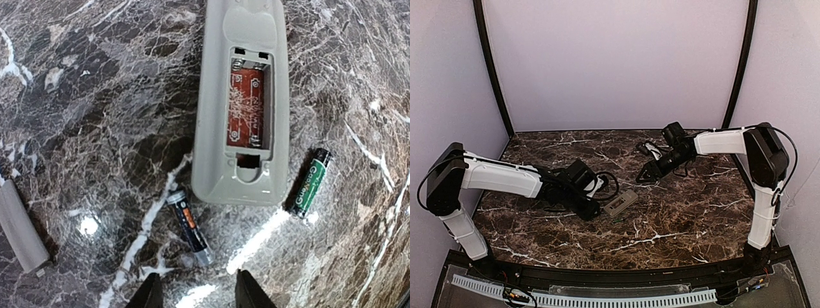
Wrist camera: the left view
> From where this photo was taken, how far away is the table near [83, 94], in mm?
The table near [83, 94] sits about 121 millimeters away.
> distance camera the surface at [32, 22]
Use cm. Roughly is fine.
It's roughly 12 centimeters from the lens.
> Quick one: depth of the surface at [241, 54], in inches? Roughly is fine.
About 5 inches.
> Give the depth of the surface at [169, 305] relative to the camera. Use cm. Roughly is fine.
About 12 centimeters from the camera.
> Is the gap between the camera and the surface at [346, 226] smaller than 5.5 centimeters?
no
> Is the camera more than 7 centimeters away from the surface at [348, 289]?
yes
